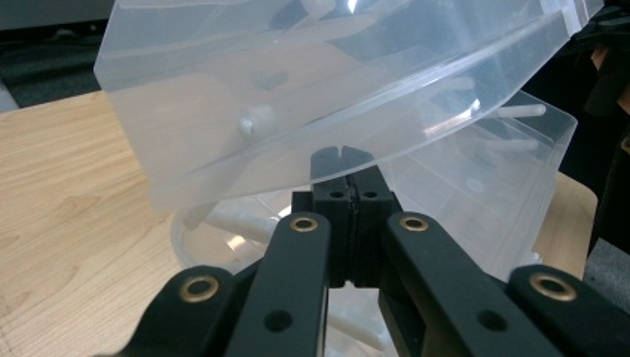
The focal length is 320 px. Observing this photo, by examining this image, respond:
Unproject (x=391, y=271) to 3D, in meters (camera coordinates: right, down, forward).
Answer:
(0.019, 0.023, 0.078)

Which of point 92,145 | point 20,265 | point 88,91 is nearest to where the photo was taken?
point 20,265

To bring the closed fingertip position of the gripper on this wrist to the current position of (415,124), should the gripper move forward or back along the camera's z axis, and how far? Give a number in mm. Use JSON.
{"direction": "back", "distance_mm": 21}

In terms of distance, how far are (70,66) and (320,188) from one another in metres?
1.963

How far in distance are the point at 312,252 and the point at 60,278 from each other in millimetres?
285

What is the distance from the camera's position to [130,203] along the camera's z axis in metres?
0.318

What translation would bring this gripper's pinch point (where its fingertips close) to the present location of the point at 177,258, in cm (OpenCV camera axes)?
(-12.8, 7.5, 17.9)

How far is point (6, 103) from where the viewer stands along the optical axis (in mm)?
1252

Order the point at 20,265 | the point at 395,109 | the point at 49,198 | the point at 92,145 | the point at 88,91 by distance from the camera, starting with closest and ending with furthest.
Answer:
the point at 395,109, the point at 20,265, the point at 49,198, the point at 92,145, the point at 88,91

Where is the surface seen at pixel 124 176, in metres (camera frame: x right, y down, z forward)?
(-0.203, -0.003, 0.340)

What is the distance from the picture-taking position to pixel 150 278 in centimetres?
26.9

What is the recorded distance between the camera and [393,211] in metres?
0.084

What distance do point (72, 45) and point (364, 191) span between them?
217.1 centimetres

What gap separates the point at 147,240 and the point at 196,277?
0.269 meters

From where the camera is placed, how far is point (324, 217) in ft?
0.259

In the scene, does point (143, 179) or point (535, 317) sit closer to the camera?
point (535, 317)

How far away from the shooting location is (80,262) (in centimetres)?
26.8

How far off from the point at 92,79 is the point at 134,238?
5.251 feet

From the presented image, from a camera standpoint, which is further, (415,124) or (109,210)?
(109,210)

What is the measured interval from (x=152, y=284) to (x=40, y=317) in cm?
7.4

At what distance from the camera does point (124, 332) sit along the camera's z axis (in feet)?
0.780

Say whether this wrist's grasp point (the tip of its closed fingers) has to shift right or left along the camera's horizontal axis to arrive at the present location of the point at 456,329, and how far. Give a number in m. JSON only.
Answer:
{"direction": "right", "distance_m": 0.017}

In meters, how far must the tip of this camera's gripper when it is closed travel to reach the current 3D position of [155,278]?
0.232

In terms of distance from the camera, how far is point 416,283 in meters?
0.061

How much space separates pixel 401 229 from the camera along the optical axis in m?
0.074

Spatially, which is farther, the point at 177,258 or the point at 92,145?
the point at 92,145

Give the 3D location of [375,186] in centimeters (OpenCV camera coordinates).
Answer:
(1.6, 0.2, 8.9)
